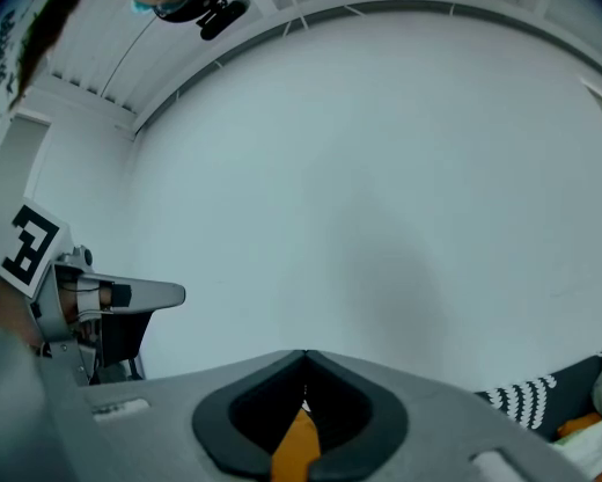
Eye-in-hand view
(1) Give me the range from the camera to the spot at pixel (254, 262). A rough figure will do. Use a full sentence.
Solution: From the viewpoint of this photo, the spot at pixel (254, 262) is 0.63 m away.
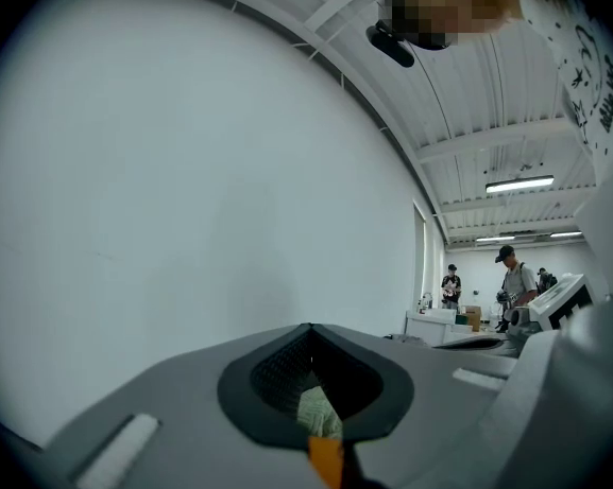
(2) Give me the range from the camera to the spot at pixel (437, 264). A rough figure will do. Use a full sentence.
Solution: From the viewpoint of this photo, the spot at pixel (437, 264) is 3.24 m away.
